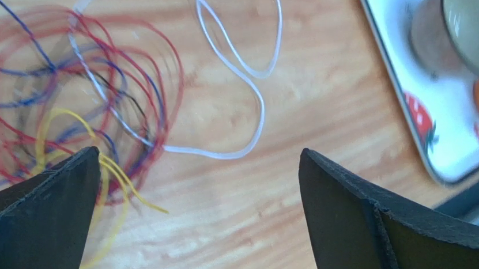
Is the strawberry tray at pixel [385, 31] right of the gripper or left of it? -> Right.
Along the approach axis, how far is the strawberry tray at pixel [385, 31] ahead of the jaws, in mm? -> 291 mm.
